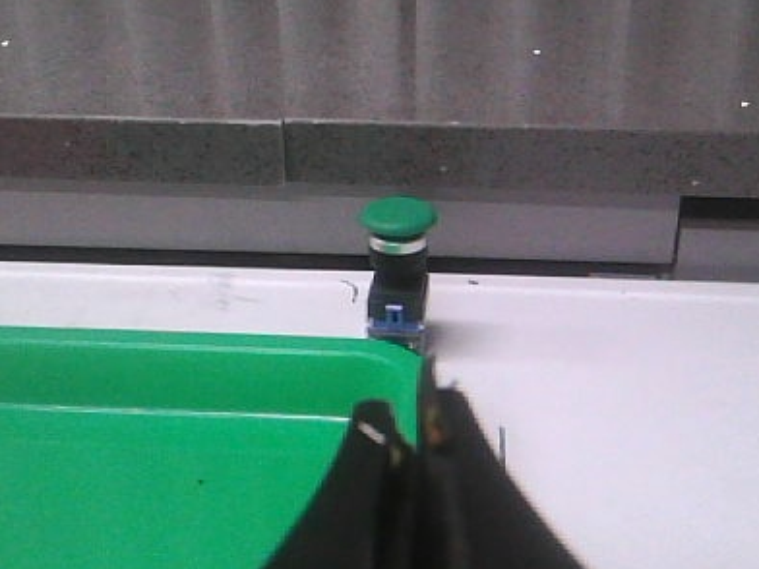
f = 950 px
To be level with the green tray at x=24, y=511, the gripper must still advance 21 cm.
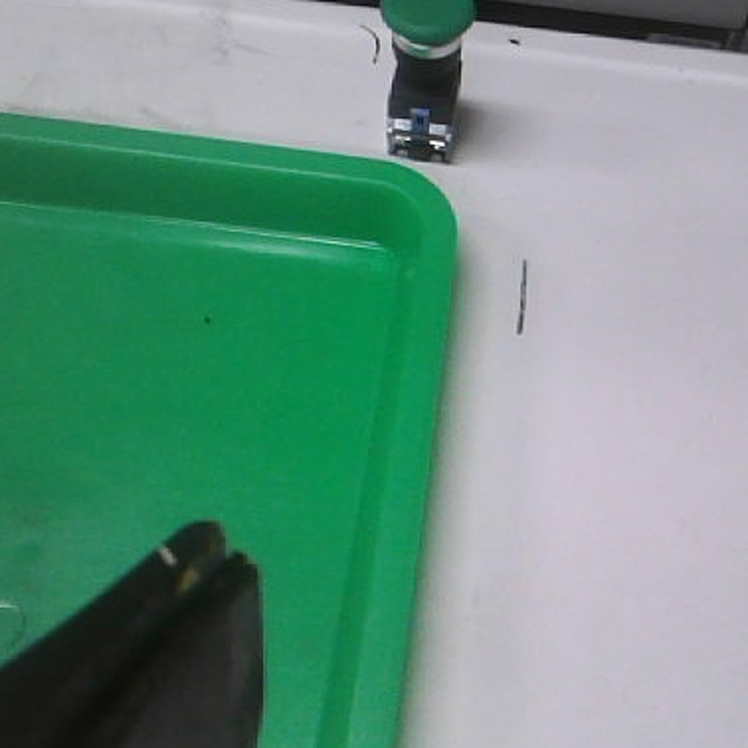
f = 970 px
To be level with the green tray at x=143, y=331, the gripper must still advance 25 cm.
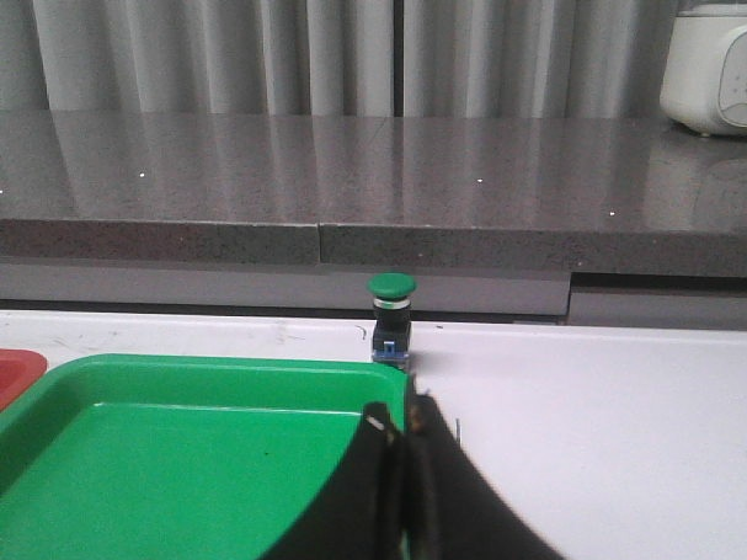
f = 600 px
To be level with the green tray at x=154, y=473, the gripper must still advance 21 cm.
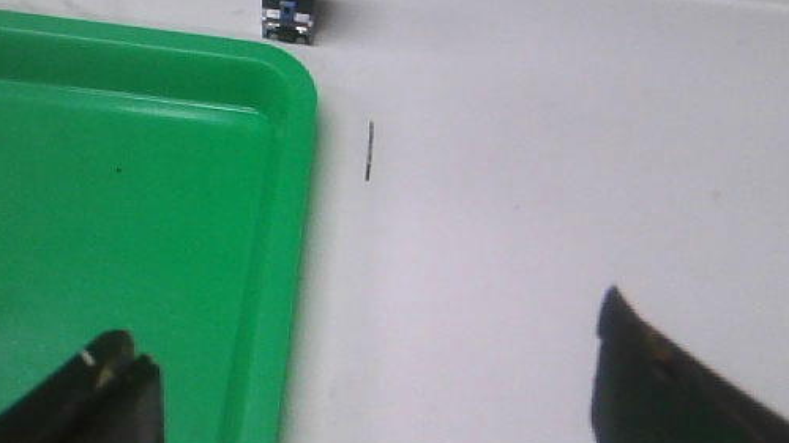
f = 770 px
To be level with the green tray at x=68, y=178, the gripper must still advance 25 cm.
